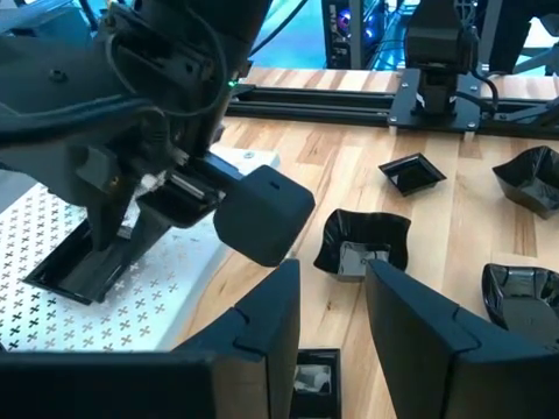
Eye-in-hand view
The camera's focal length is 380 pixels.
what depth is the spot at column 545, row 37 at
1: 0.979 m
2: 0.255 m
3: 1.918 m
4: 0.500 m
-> 3
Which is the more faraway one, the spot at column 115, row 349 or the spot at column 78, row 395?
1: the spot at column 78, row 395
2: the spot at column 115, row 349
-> 2
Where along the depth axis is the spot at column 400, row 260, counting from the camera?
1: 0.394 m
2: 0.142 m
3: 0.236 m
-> 1
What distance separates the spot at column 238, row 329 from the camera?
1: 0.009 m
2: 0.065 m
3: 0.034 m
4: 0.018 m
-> 2
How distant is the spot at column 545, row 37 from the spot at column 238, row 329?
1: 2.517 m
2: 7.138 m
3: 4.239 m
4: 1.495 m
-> 1
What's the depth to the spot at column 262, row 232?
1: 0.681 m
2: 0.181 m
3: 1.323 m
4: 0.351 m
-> 2
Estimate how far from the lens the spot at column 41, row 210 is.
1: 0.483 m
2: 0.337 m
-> 2
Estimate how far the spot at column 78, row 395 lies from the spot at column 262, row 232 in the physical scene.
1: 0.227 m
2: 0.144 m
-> 2
